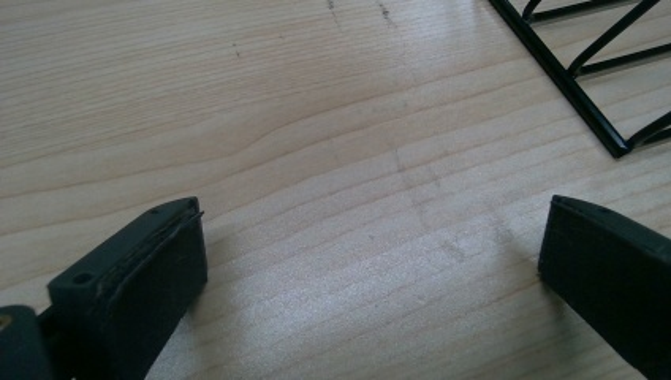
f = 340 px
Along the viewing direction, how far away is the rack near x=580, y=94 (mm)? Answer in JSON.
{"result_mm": 122}
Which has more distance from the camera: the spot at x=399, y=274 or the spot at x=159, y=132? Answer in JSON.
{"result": "spot at x=159, y=132"}
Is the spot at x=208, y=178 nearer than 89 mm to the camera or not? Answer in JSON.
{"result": false}
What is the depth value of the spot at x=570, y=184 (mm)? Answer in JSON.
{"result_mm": 110}
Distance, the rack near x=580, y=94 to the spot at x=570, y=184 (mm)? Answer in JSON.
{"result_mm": 37}
